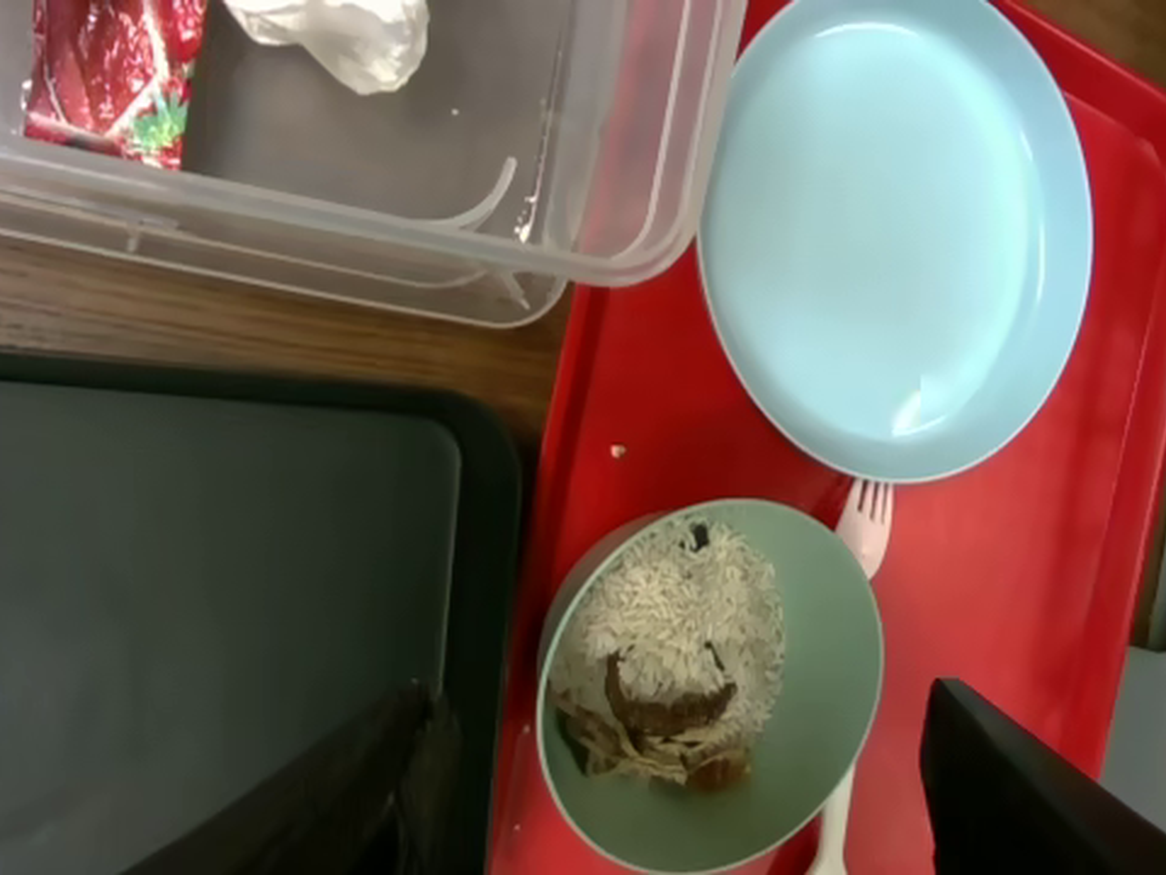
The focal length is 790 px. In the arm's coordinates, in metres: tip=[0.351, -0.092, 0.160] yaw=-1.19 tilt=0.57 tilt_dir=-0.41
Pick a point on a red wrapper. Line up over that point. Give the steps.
Red wrapper: at (117, 47)
Spot straight below the gripper: (466, 516)
Offset right in the picture ~ -0.084 m
Offset up in the picture ~ 0.120 m
Picture right, in the arm's axes = (cos(yaw), sin(yaw)) = (cos(-1.19), sin(-1.19)) = (0.372, -0.928)
Picture up, in the arm's axes = (-sin(yaw), cos(yaw)) = (0.928, 0.372)
Move = offset right * picture right + offset up * picture up = -0.084 * (0.372, -0.928) + 0.120 * (0.928, 0.372) = (0.080, 0.123) m
Target = tip + move = (0.351, -0.092) + (0.080, 0.123) = (0.431, 0.031) m
Distance to move = sqrt(0.080**2 + 0.123**2) = 0.147 m
Lined up already (within 0.02 m)? 0.147 >= 0.02, so no
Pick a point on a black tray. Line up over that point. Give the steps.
Black tray: at (91, 426)
Spot straight below the gripper: (466, 516)
Offset right in the picture ~ -0.096 m
Offset up in the picture ~ 0.028 m
Picture right, in the arm's axes = (cos(yaw), sin(yaw)) = (cos(-1.19), sin(-1.19)) = (0.372, -0.928)
Picture up, in the arm's axes = (-sin(yaw), cos(yaw)) = (0.928, 0.372)
Move = offset right * picture right + offset up * picture up = -0.096 * (0.372, -0.928) + 0.028 * (0.928, 0.372) = (-0.010, 0.100) m
Target = tip + move = (0.351, -0.092) + (-0.010, 0.100) = (0.341, 0.008) m
Distance to move = sqrt((-0.010)**2 + 0.100**2) = 0.100 m
Lined up already (within 0.02 m)? 0.100 >= 0.02, so no
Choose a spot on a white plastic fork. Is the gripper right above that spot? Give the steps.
White plastic fork: at (863, 526)
Spot straight below the gripper: (466, 516)
Offset right in the picture ~ 0.154 m
Offset up in the picture ~ -0.014 m
Picture right, in the arm's axes = (cos(yaw), sin(yaw)) = (cos(-1.19), sin(-1.19)) = (0.372, -0.928)
Picture up, in the arm's axes = (-sin(yaw), cos(yaw)) = (0.928, 0.372)
Move = offset right * picture right + offset up * picture up = 0.154 * (0.372, -0.928) + (-0.014) * (0.928, 0.372) = (0.044, -0.148) m
Target = tip + move = (0.351, -0.092) + (0.044, -0.148) = (0.395, -0.240) m
Distance to move = sqrt(0.044**2 + (-0.148)**2) = 0.154 m
Lined up (within 0.02 m)? 0.154 >= 0.02, so no
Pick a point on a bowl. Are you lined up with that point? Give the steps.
Bowl: at (652, 825)
Spot straight below the gripper: (466, 516)
Offset right in the picture ~ 0.053 m
Offset up in the picture ~ -0.100 m
Picture right, in the arm's axes = (cos(yaw), sin(yaw)) = (cos(-1.19), sin(-1.19)) = (0.372, -0.928)
Picture up, in the arm's axes = (-sin(yaw), cos(yaw)) = (0.928, 0.372)
Move = offset right * picture right + offset up * picture up = 0.053 * (0.372, -0.928) + (-0.100) * (0.928, 0.372) = (-0.073, -0.086) m
Target = tip + move = (0.351, -0.092) + (-0.073, -0.086) = (0.278, -0.178) m
Distance to move = sqrt((-0.073)**2 + (-0.086)**2) = 0.113 m
Lined up (within 0.02 m)? 0.113 >= 0.02, so no
